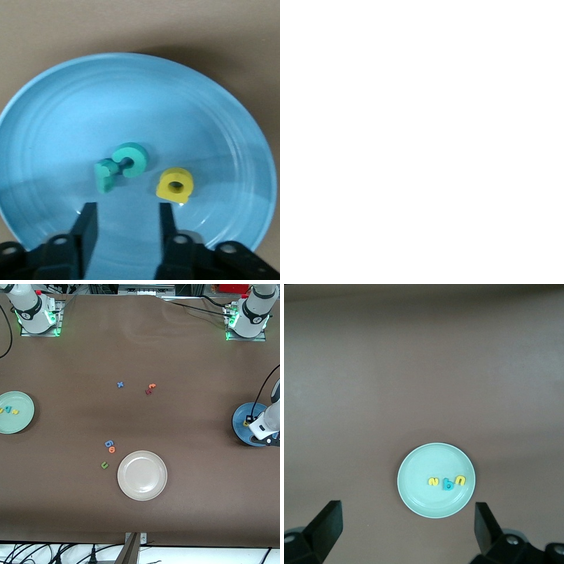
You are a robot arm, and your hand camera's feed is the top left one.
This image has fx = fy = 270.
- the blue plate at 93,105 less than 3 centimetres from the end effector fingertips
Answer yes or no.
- no
